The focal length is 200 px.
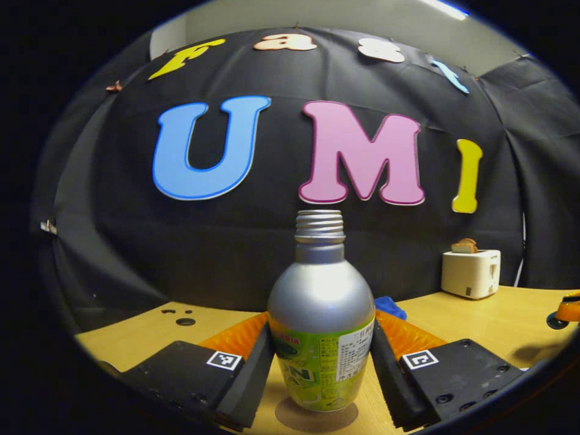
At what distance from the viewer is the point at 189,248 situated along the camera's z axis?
40.8 centimetres

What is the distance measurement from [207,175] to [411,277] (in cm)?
60.4

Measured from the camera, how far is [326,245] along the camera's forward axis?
9.3 cm

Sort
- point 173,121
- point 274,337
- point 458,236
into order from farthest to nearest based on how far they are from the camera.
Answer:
1. point 458,236
2. point 173,121
3. point 274,337

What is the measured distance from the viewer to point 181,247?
0.407m

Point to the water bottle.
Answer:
(321, 314)

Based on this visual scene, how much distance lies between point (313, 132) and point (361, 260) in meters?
0.353

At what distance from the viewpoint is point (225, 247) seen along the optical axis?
1.353 feet

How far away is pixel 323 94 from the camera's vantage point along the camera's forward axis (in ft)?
1.309

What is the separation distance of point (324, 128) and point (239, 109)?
207mm

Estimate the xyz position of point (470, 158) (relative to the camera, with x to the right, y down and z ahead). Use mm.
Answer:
(591, -236, 417)

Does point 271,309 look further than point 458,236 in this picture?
No

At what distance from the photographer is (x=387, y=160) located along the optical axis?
0.397m

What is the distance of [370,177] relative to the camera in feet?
1.299

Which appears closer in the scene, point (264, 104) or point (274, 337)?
point (274, 337)

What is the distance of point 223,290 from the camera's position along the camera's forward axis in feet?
1.411

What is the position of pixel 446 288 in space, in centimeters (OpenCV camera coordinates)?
(49.6, 26.7, 44.6)

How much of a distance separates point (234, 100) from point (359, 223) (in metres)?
0.452
